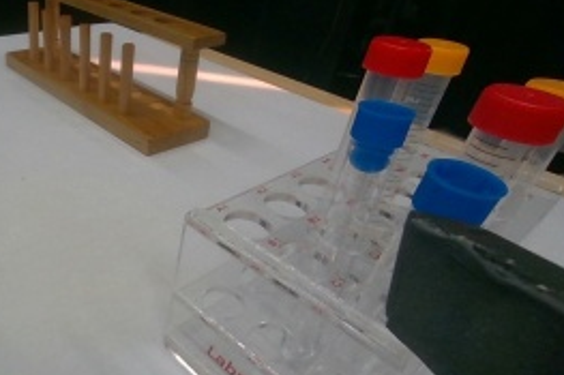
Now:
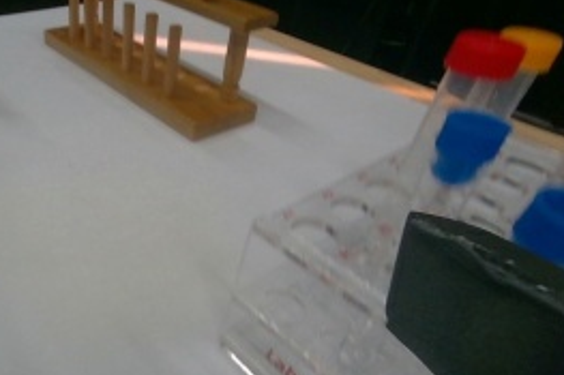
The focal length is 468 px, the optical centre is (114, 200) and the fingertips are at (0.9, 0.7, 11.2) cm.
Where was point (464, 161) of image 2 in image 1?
[376, 149]
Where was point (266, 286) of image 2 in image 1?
[208, 283]
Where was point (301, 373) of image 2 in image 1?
[240, 368]
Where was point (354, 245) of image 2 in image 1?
[285, 235]
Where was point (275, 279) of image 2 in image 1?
[217, 277]
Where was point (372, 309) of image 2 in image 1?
[299, 294]
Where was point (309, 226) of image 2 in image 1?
[242, 218]
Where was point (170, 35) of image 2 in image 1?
[123, 53]
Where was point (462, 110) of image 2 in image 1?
[373, 100]
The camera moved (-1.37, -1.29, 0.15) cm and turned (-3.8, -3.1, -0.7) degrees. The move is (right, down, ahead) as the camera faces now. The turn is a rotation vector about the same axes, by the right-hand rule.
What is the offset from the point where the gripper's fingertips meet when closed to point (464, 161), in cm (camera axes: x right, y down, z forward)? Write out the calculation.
Same point in image 1: (376, 149)
Lens distortion: small
Without the rotation = (376, 149) rotated by (3.8, 3.1, 0.7) degrees = (414, 119)
Shift in x = 414 − 464 = -50 px
Pixels from centre = 414 − 114 = 300 px
Depth = (focal length × move right − pixels from centre × move ahead) / shift = (468 × (-1.37) − 300 × 0.15) / (-50) = (-641.16 − 45) / (-50) = -686.16 / (-50) = 13.7 cm
Right of the camera = (x − centre x) × depth / focal length = (464 − 114) × 13.7 / 468 = 10.2 cm
Down from the camera = (y − centre y) × depth / focal length = (161 − 200) × 13.7 / 468 = -1.1 cm
Offset = (right, down, depth) − fingertips = (10.2, -1.1, 13.7) − (0.9, 0.7, 11.2) = (9.3, -1.8, 2.5) cm
Between the fingers? no
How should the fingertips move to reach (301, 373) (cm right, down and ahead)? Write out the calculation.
Same point in image 1: (240, 368)
Lens distortion: small
Without the rotation = (240, 368) rotated by (3.8, 3.1, 0.7) degrees = (263, 338)
Shift in x = 263 − 301 = -38 px
Pixels from centre = 263 − 114 = 149 px
Depth = (focal length × move right − pixels from centre × move ahead) / shift = (468 × (-1.37) − 149 × 0.15) / (-38) = (-641.16 − 22.35) / (-38) = -663.51 / (-38) = 17.5 cm
Right of the camera = (x − centre x) × depth / focal length = (301 − 114) × 17.5 / 468 = 7.0 cm
Down from the camera = (y − centre y) × depth / focal length = (373 − 200) × 17.5 / 468 = 6.5 cm
Offset = (right, down, depth) − fingertips = (7.0, 6.5, 17.5) − (0.9, 0.7, 11.2) = (6.1, 5.8, 6.3) cm
Between the fingers? no
